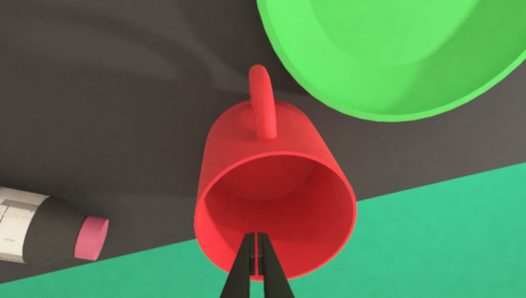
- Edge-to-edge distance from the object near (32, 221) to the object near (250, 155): 8cm
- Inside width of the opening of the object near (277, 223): 9cm
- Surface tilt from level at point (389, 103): 43°
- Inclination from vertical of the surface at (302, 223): 1°
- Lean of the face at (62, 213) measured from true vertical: 8°
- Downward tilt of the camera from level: 62°
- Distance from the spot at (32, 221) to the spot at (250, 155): 16cm
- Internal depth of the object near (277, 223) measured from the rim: 8cm
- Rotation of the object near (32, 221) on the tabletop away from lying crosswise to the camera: 19°
